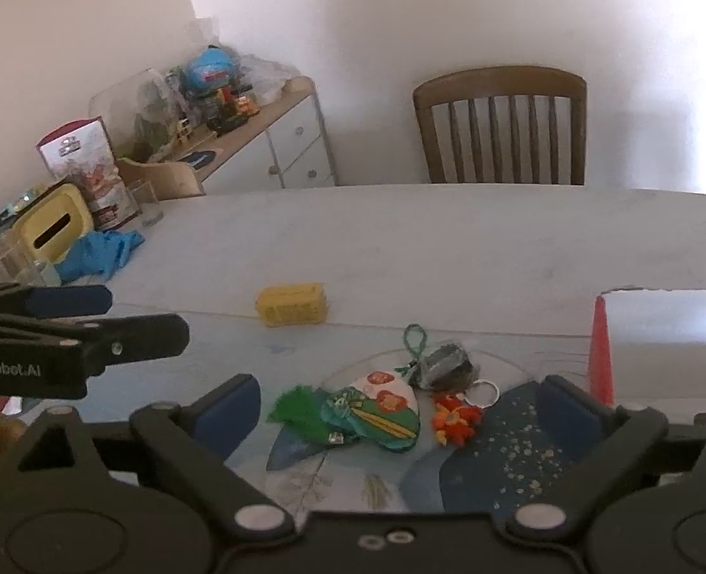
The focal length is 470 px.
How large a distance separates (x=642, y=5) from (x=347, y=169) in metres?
1.010

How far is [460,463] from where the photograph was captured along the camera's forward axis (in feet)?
1.091

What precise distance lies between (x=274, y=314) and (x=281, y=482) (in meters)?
0.197

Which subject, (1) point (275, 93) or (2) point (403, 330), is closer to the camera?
(2) point (403, 330)

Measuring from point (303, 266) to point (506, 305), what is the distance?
0.262 metres

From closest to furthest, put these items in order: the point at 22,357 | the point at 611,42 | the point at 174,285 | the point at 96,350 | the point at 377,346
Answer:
the point at 22,357
the point at 96,350
the point at 377,346
the point at 174,285
the point at 611,42

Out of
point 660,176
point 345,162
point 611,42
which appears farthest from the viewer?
point 345,162

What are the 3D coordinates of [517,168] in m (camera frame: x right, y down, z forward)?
(0.448, -0.326, 1.220)

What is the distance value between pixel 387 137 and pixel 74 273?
0.965 meters

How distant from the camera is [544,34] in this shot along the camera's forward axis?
102.6 cm

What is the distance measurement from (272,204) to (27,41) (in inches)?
29.25

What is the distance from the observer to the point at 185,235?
765 millimetres

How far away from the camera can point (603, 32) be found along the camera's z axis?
96.1 cm

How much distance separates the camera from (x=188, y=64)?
1.252 m

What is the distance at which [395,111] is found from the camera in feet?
4.302

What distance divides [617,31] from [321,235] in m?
0.962

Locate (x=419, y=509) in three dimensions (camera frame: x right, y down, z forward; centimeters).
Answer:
(4.5, 16.5, 32.0)

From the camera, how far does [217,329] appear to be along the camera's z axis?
21.20 inches

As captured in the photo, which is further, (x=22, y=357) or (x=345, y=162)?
(x=345, y=162)

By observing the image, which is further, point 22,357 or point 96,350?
point 96,350

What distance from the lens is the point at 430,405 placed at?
1.261 feet

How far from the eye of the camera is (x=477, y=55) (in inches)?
44.43

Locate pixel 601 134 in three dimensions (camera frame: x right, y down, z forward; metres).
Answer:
(0.683, -0.425, 1.139)
